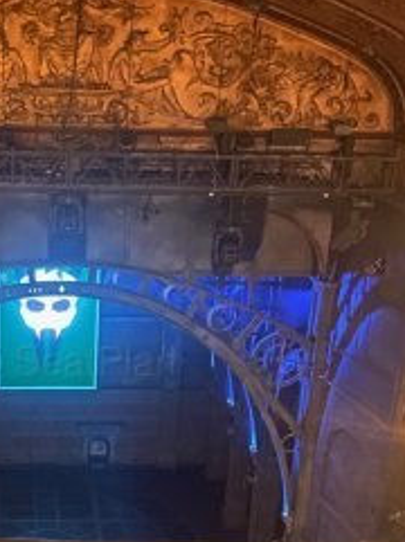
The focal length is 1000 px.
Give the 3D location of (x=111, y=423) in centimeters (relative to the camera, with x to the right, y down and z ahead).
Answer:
(-144, 244, 1584)

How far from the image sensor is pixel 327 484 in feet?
37.5

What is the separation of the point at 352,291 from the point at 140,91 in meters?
3.16

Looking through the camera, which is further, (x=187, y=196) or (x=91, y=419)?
(x=91, y=419)

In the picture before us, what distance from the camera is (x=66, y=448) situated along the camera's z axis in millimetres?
15787

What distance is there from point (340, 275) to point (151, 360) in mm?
5228

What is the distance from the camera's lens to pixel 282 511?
1273 cm

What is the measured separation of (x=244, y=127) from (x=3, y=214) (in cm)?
264

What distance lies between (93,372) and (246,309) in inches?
174

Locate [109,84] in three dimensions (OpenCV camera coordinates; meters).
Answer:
(-0.92, -1.79, 9.91)

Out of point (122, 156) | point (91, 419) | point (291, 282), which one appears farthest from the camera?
point (91, 419)

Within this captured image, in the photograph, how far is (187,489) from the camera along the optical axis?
1525 cm

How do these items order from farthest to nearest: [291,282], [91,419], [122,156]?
[91,419], [291,282], [122,156]

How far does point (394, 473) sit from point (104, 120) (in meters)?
4.53

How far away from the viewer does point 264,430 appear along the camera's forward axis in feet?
44.1

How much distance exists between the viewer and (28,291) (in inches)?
424

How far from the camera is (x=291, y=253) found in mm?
11237

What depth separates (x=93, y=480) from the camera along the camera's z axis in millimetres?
15265

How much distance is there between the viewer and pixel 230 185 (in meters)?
10.1

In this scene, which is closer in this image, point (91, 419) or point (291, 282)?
point (291, 282)

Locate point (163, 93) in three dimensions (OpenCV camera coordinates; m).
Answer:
(-0.40, -1.72, 10.03)

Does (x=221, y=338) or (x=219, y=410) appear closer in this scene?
(x=221, y=338)

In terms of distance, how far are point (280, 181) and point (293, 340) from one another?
199 cm
